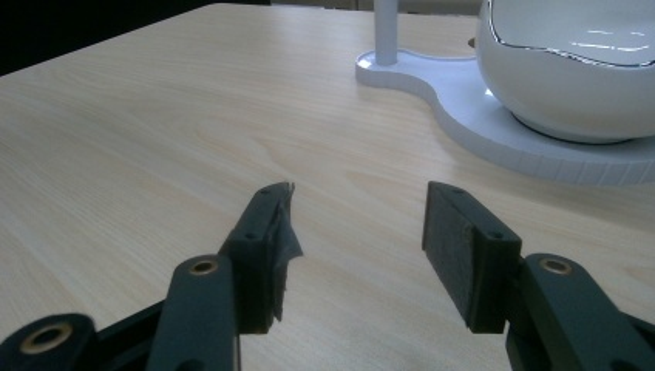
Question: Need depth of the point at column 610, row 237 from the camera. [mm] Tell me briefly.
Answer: Looking through the camera, the point at column 610, row 237 is about 163 millimetres away.

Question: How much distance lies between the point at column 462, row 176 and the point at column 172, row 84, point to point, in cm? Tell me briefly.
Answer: Straight-line distance, the point at column 462, row 176 to the point at column 172, row 84: 31.2 centimetres.

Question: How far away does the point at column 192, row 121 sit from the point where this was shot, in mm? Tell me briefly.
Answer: Looking through the camera, the point at column 192, row 121 is about 292 millimetres away.

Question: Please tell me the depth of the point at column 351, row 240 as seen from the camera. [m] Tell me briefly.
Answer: The point at column 351, row 240 sits 0.177 metres from the camera.

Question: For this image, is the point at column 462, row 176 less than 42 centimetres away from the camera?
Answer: yes

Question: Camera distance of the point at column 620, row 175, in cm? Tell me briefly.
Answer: Looking through the camera, the point at column 620, row 175 is about 18.4 centimetres away.

